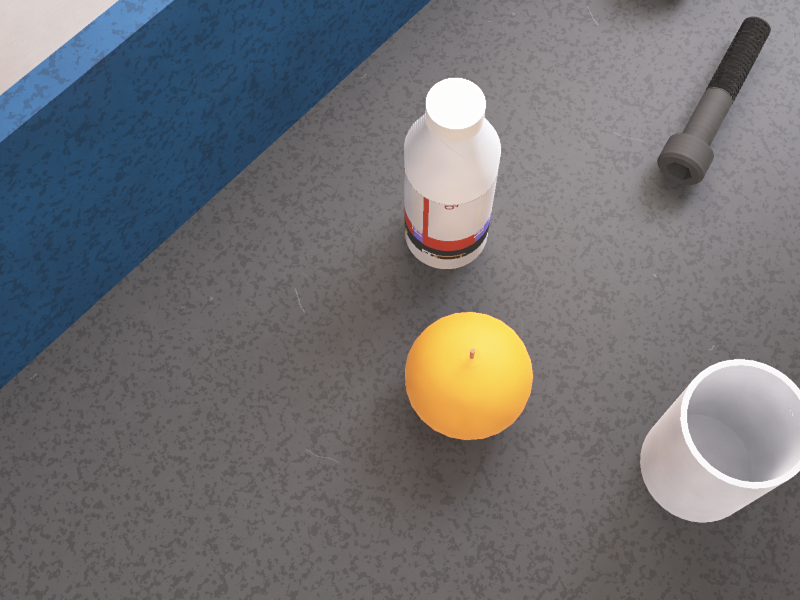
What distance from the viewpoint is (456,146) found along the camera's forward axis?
0.519 metres

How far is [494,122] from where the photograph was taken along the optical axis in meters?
0.673

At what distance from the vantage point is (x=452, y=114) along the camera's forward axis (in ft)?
1.657

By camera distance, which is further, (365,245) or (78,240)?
(365,245)

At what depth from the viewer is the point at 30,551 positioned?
0.570 metres

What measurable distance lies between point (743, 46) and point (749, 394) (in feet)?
0.831

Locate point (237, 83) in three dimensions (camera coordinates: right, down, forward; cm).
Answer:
(-9.4, -12.6, 58.7)

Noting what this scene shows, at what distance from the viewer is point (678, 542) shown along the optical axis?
22.40 inches

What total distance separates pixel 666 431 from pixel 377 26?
0.329 metres

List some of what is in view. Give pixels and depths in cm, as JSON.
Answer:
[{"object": "bolt", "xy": [713, 107], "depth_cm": 64.6}]

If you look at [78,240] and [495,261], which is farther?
[495,261]

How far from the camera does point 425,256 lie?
625mm

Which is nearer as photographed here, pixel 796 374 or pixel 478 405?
pixel 478 405

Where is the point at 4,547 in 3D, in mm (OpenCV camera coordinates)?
(-223, 140, 571)

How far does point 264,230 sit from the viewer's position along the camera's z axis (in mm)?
645

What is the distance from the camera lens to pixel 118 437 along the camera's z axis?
595 mm

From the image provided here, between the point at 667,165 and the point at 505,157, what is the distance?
10.3 cm

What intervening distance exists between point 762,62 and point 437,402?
345 millimetres
